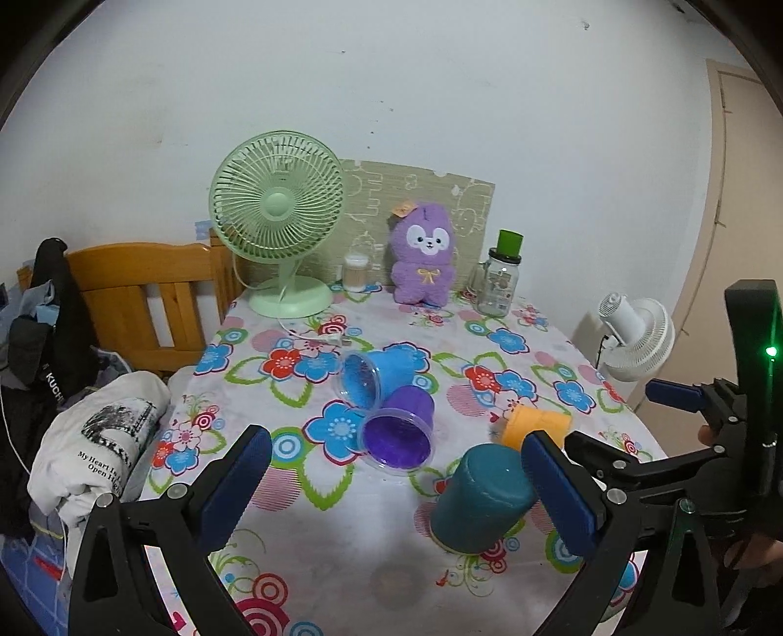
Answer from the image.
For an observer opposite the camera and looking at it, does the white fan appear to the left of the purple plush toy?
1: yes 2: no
1
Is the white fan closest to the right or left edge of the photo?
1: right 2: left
1
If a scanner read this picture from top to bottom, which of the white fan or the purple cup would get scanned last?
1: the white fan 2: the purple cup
2
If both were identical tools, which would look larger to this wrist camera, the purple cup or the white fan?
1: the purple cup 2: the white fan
1
